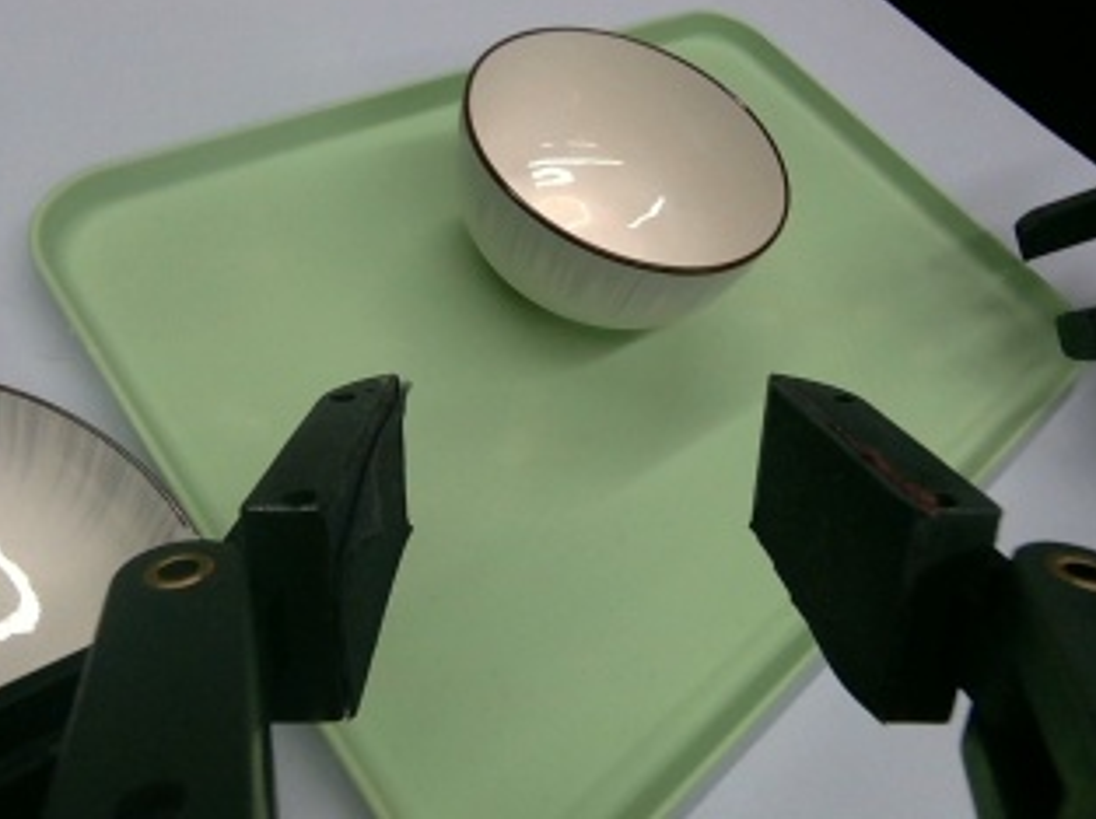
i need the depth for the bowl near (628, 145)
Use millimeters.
Depth: 300 millimeters.
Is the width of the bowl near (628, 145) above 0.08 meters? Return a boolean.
true
